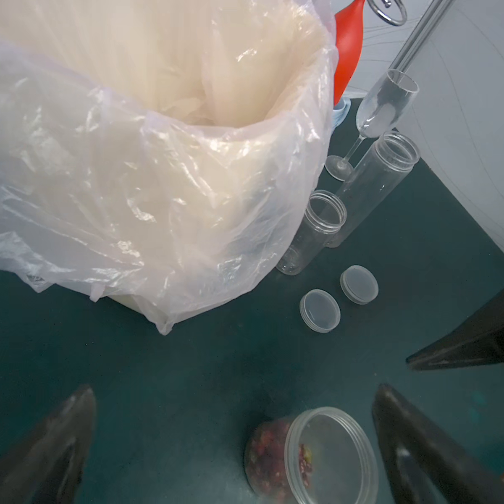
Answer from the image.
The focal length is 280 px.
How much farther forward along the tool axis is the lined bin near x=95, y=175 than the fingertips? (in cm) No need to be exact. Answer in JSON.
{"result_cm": 5}
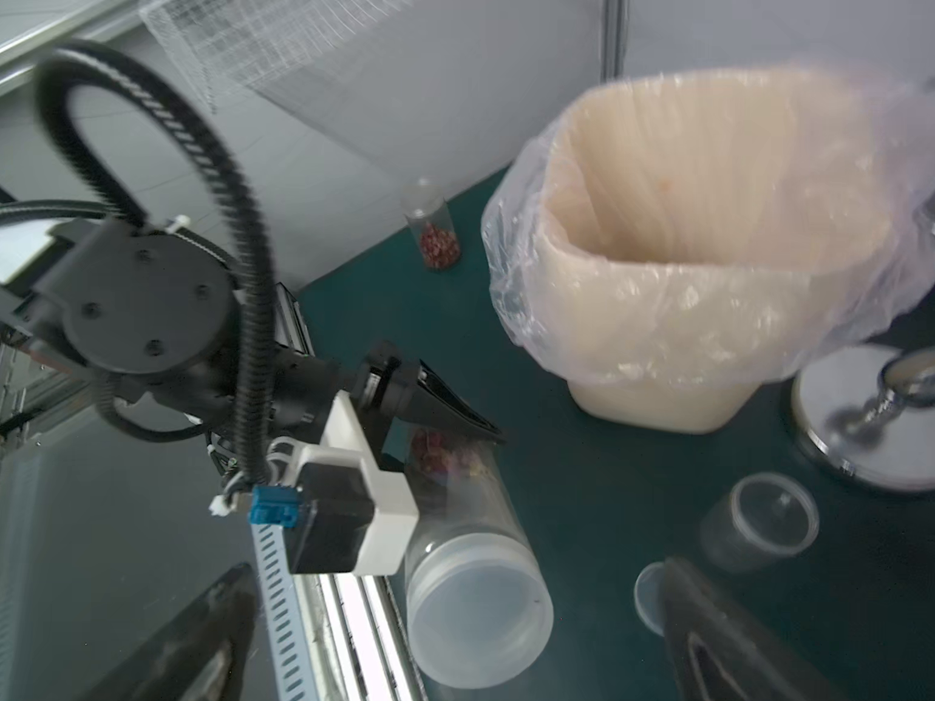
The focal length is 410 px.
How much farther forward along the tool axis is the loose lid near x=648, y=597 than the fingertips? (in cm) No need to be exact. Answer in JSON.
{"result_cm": 19}
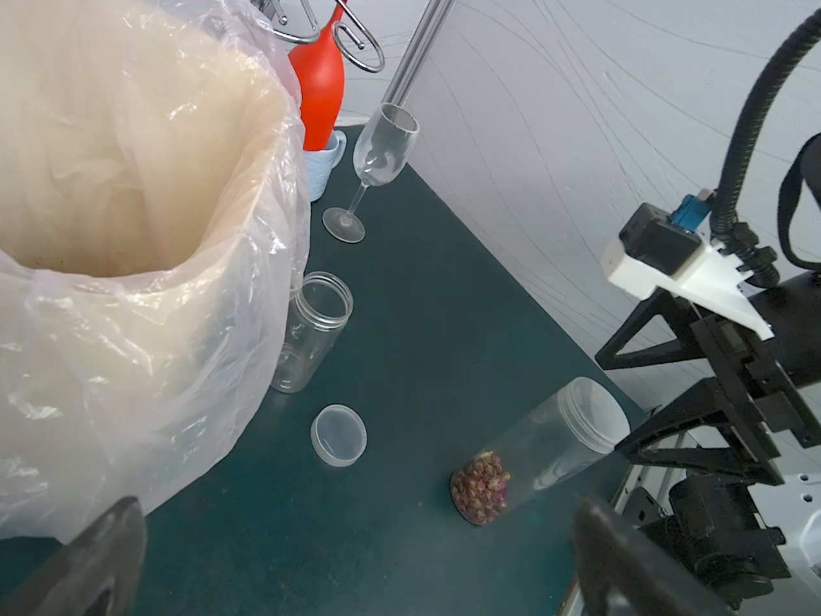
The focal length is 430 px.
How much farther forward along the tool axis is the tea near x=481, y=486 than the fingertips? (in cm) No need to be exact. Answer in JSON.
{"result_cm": 22}
